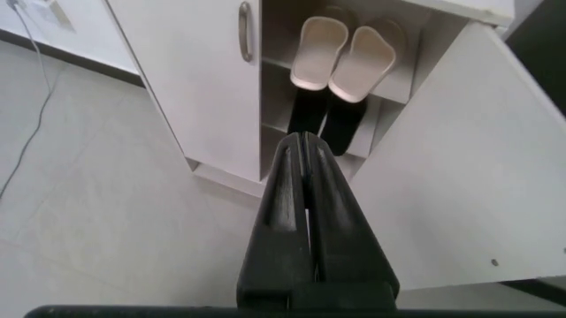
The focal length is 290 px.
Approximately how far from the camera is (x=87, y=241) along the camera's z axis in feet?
3.339

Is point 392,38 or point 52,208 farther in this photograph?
point 52,208

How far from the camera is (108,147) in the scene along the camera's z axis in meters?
1.145

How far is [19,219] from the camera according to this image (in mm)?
1044

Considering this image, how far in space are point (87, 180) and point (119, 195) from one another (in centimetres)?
14.6

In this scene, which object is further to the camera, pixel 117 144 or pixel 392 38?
pixel 117 144

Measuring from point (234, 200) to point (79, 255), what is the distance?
0.567m

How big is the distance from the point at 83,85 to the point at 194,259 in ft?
2.899

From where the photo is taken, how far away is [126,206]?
105.1 cm

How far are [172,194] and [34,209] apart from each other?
49.8 cm

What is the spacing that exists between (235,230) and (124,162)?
1.693ft

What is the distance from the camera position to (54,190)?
1.075 m

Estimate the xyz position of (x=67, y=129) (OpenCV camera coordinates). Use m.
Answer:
(-0.867, -0.117, 1.179)

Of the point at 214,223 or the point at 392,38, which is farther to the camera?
the point at 214,223

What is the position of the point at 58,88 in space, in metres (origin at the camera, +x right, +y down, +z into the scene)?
(-0.942, -0.296, 1.229)

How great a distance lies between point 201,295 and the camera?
95.9cm

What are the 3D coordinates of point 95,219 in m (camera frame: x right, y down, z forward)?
(-0.661, 0.222, 1.037)

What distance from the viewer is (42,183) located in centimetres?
108.6

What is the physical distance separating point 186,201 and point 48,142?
0.633 metres

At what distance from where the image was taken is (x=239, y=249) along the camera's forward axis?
998 millimetres

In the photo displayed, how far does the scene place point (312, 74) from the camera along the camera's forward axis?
0.554 metres
